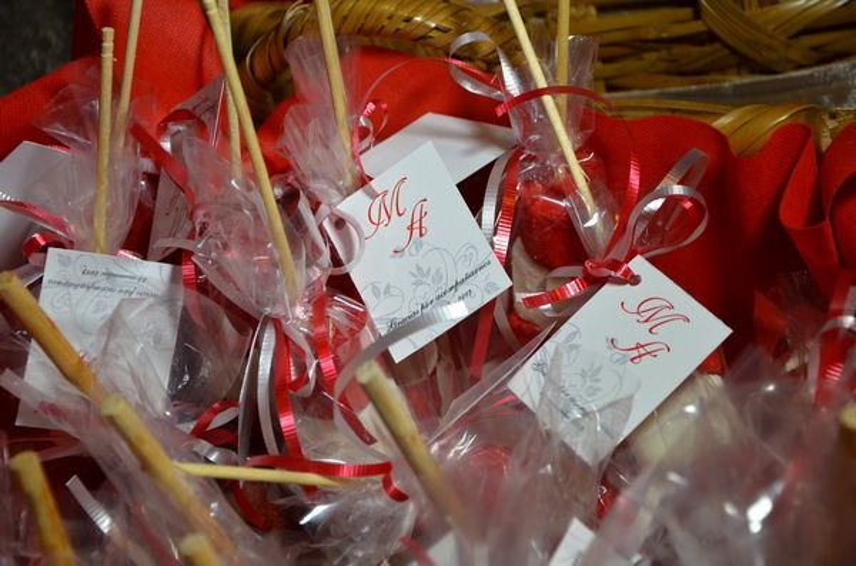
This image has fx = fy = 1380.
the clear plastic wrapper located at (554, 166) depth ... 40 centimeters
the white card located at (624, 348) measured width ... 4 centimeters
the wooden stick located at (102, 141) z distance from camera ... 39 centimeters
